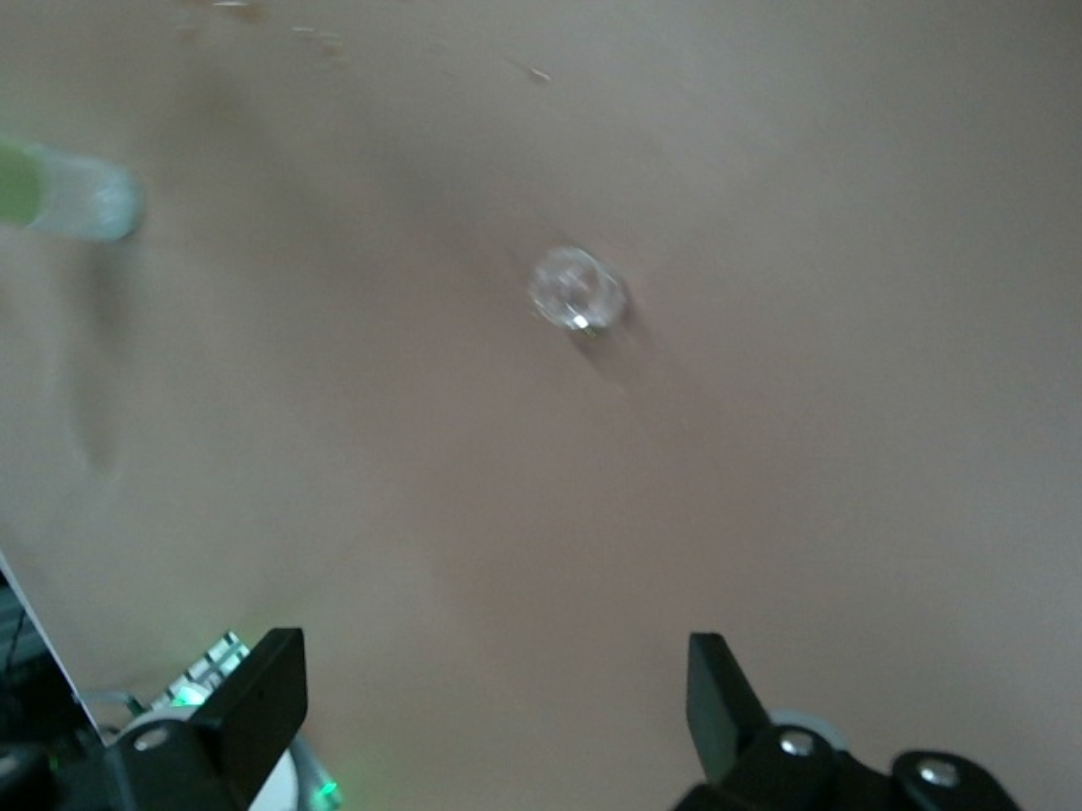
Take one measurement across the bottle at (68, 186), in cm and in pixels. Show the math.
Physical span ~ 7.4 cm
Opposite edges: (59, 233), (75, 154)
Apparent span = sqrt((75 - 59)**2 + (233 - 154)**2) = 81 px
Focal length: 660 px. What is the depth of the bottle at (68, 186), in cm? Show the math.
Distance = focal length * physical span / apparent span = 660 * 7.4 / 81 = 60.3 cm
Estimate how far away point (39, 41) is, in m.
0.67
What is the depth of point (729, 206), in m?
0.43
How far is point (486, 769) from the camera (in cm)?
54.6
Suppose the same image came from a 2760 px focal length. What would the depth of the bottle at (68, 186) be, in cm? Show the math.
Distance = focal length * physical span / apparent span = 2760 * 7.4 / 81 = 252.1 cm
